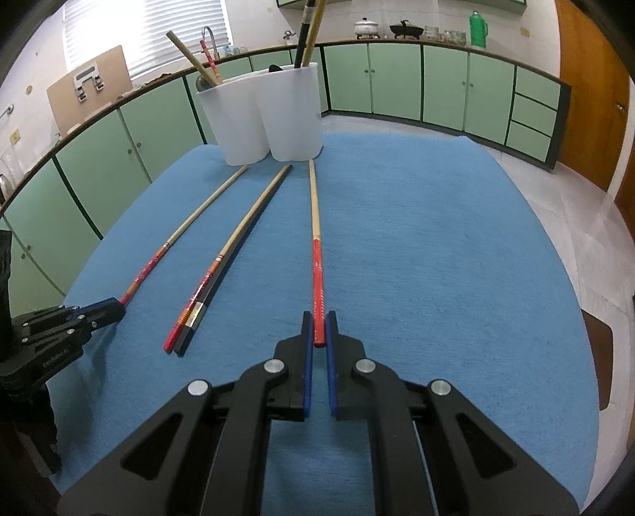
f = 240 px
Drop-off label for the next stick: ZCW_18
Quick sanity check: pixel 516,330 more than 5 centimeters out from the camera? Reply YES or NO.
YES
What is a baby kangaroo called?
A joey
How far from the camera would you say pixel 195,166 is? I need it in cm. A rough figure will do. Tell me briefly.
Maybe 36 centimeters.
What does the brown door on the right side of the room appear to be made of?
It appears to be made of wood.
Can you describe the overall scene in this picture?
A robot gripper is reaching over a table covered in blue, where several long thin sticks lie near two white containers holding more sticks. Behind the table is a kitchen with green cabinets, a tiled floor and a window with blinds.
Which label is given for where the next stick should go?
ZCW_18
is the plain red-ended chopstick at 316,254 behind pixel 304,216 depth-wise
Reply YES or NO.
NO
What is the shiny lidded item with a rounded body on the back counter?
It is a cooking pot with a lid.
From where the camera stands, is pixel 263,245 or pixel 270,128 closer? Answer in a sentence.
Pixel 263,245 sits closer.
